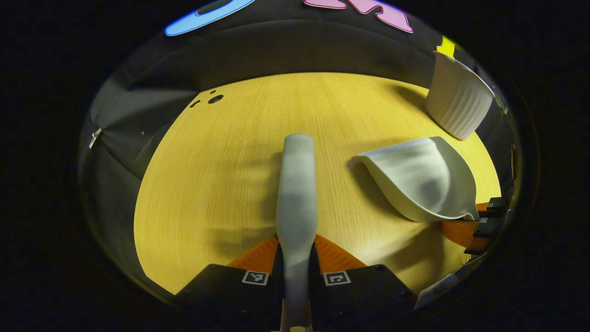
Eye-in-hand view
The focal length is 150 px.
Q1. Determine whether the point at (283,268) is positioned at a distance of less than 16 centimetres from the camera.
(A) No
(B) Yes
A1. B

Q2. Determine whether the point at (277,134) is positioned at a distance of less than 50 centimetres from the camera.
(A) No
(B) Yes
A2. B

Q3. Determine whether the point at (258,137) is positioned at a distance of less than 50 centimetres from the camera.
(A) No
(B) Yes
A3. B

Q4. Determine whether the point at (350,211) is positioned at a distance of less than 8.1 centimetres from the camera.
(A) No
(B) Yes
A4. A

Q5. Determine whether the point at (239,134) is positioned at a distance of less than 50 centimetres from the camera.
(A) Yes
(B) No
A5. A

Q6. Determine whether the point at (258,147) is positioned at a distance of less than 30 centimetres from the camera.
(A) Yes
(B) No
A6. A

